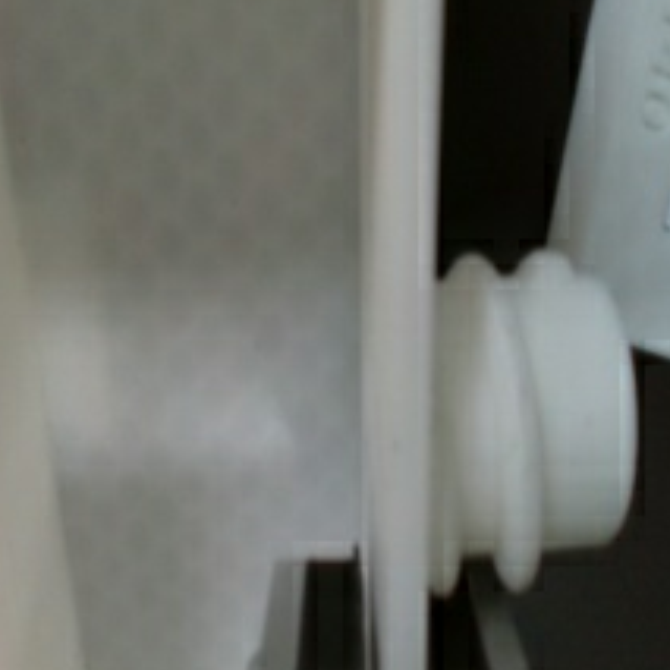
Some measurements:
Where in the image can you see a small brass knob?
Small brass knob not found
What distance is the ribbed white knob from the camera at (inches)? A rough figure will do. Just the number.
2
